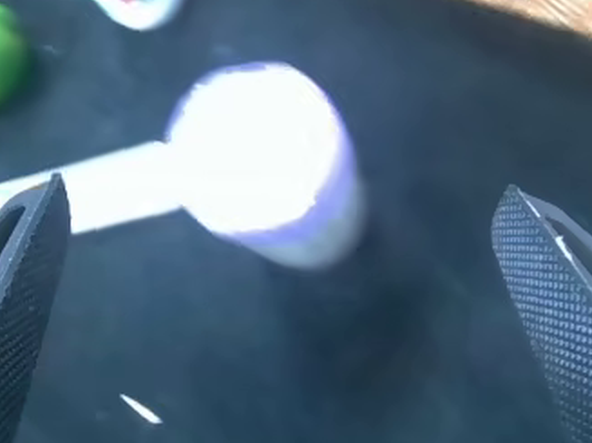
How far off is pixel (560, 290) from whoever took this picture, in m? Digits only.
0.11
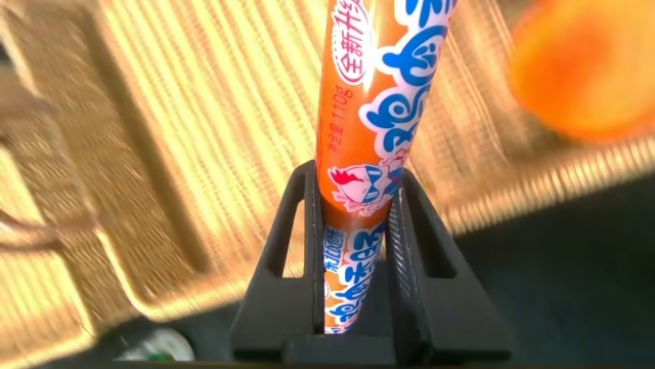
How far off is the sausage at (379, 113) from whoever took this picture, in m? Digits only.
0.08
